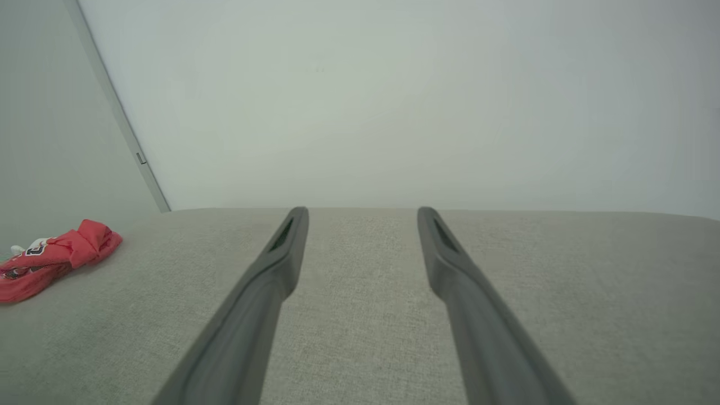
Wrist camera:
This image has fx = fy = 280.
Say which is nearer to the lens: pixel (596, 107) or pixel (365, 367).
Answer:
Should be pixel (365, 367).
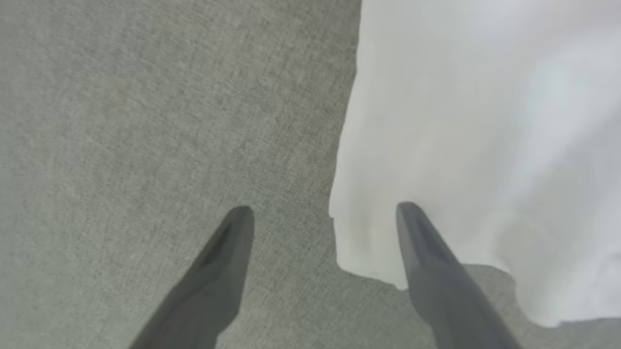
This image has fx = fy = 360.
Say which is nearer to the lens: pixel (358, 219) or pixel (2, 159).
Answer:
Should be pixel (358, 219).
